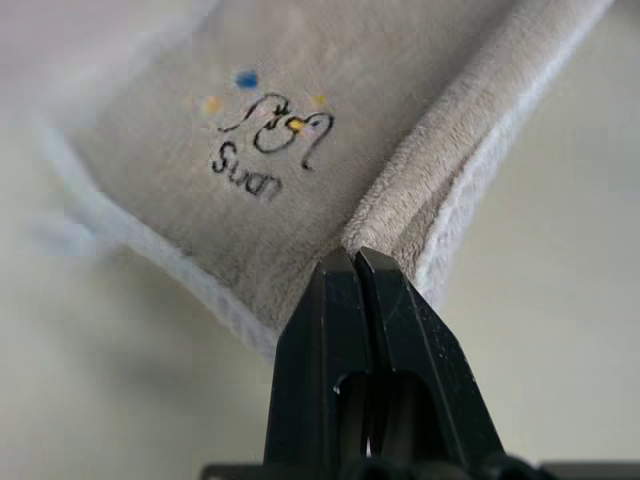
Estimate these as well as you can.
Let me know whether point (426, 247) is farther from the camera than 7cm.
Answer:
Yep.
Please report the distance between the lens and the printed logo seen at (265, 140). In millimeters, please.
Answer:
148mm.
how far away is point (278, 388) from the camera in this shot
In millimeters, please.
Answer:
61mm.
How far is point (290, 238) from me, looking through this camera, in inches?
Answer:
4.9in.
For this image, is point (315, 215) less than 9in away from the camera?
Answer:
Yep.
